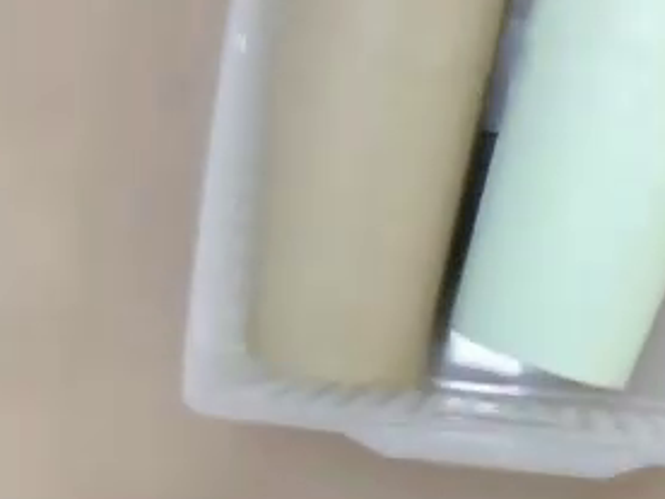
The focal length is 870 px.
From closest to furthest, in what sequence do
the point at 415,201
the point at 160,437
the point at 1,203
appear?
the point at 415,201 → the point at 160,437 → the point at 1,203

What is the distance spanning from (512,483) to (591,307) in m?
0.099

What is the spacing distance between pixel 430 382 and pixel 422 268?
6.6 centimetres

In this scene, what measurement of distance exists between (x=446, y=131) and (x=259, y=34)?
0.077 meters

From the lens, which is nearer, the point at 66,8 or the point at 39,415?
the point at 39,415

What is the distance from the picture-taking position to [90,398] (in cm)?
37.6

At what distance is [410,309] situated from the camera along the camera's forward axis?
0.295 metres

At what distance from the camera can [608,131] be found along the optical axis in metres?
0.255

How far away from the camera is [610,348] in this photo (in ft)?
0.871

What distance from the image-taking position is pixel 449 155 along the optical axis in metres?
0.286

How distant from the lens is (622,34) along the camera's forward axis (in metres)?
0.251

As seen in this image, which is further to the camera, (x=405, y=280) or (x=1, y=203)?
(x=1, y=203)

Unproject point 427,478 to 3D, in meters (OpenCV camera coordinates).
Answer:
(0.037, 0.091, 0.336)

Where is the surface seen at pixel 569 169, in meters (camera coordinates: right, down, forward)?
(0.072, -0.025, 0.261)

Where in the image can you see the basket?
[521, 435]

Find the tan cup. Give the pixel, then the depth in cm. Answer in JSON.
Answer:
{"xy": [372, 145], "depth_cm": 27.8}

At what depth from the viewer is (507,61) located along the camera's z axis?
1.164 feet

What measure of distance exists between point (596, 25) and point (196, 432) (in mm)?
228

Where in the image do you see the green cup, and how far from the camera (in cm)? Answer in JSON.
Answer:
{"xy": [625, 136], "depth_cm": 25.4}

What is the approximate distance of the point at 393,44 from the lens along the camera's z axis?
273 mm
